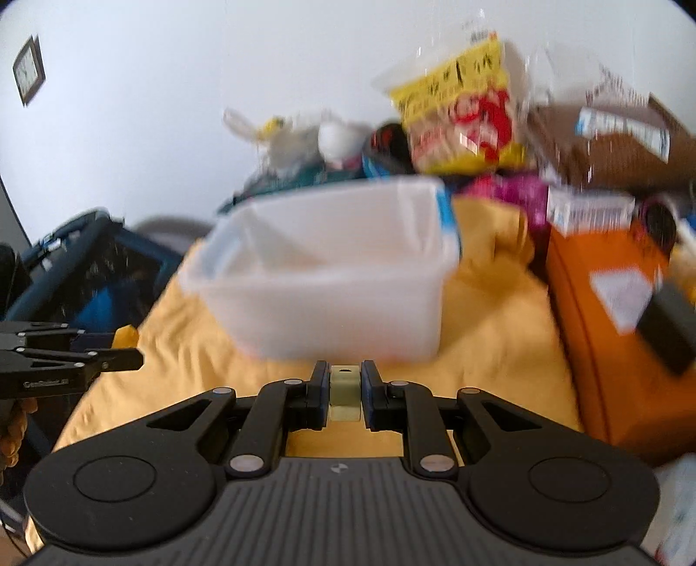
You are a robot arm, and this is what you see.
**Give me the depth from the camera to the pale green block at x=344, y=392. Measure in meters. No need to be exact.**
0.12 meters

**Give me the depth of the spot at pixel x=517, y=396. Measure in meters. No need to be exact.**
0.27 meters

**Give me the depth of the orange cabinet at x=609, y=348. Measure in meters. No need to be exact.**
0.20 meters

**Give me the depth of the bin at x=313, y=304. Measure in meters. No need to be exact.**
0.29 meters

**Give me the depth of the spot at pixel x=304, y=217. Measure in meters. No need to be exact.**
0.42 meters

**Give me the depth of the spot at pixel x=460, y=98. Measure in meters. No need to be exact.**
0.44 meters

